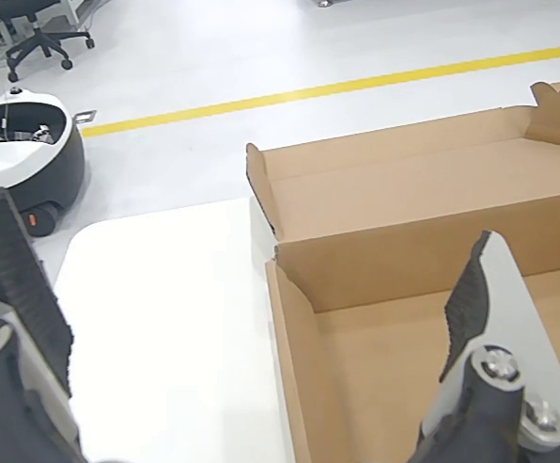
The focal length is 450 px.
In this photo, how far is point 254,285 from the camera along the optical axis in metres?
0.41

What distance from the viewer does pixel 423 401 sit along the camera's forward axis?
11.87 inches

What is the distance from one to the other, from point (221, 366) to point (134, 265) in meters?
0.14

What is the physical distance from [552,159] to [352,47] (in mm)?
2050

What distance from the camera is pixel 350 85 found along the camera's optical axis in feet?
6.59

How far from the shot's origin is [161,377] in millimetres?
347

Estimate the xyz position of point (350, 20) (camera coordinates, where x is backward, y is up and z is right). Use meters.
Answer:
(-2.519, 1.193, 0.398)

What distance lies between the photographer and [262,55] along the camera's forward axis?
236.3 centimetres

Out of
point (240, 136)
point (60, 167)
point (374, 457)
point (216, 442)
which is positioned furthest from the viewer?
point (240, 136)

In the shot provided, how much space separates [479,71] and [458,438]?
7.144ft

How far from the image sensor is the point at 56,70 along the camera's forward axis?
2.60 m

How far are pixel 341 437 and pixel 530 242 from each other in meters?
0.20

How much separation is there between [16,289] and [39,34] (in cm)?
316.8

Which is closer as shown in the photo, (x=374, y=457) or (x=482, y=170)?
(x=374, y=457)

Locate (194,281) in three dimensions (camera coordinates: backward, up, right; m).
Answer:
(-0.416, -0.047, -0.080)

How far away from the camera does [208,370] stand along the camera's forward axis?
0.35m

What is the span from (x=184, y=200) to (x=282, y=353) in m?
1.37

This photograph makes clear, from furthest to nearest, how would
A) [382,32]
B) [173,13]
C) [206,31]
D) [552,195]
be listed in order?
[173,13] > [206,31] > [382,32] > [552,195]

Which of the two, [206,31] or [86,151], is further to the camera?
[206,31]

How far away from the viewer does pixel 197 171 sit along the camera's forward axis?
1.70 metres

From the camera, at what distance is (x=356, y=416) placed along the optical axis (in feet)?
0.98

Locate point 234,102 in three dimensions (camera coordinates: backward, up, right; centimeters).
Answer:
(-203.9, 59.4, -20.8)

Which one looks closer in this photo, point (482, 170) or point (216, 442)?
point (216, 442)
